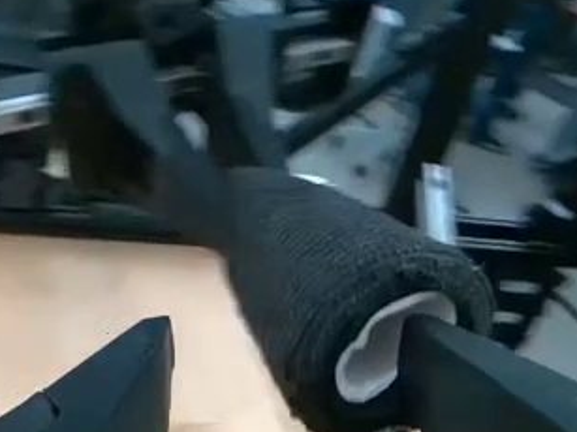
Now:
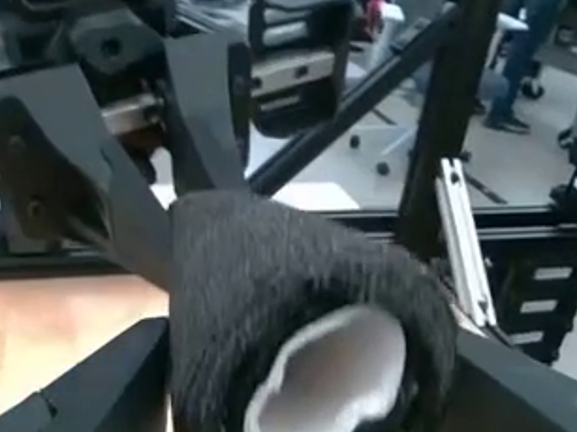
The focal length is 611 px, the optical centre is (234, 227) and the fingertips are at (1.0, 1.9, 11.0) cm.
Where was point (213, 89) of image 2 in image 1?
[256, 69]
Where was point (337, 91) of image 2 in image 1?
[347, 79]
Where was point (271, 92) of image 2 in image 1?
[290, 69]
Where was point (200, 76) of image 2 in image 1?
[245, 56]
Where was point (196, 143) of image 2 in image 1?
[241, 121]
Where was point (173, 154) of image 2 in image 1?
[210, 127]
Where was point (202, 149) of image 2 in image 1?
[247, 127]
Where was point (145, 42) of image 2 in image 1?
[199, 19]
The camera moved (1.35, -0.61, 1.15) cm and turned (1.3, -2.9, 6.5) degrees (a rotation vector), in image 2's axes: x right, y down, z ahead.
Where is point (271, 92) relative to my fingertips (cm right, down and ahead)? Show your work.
Same point in image 1: (290, 69)
Lens distortion: small
With the camera's turn undone = (290, 69) rotated by (-1.3, 2.9, -6.5) degrees = (303, 76)
Parallax in x = 303 - 271 = 32 px
Pixels from centre = 303 - 234 = 69 px
Depth = (focal length * move right - pixels from centre * move ahead) / parallax = (611 * 1.35 - 69 * 1.15) / 32 = (824.85 - 79.35) / 32 = 745.5 / 32 = 23.3 cm
Right of the camera = (x - centre x) * depth / focal length = (271 - 234) * 23.3 / 611 = 1.4 cm
Down from the camera = (y - centre y) * depth / focal length = (92 - 227) * 23.3 / 611 = -5.1 cm
From the fingertips = (right, down, depth) - fingertips = (1.4, -5.1, 23.3) - (1.0, 1.9, 11.0) = (0.4, -7.0, 12.3) cm
If I closed now, would that point be between the fingertips? no
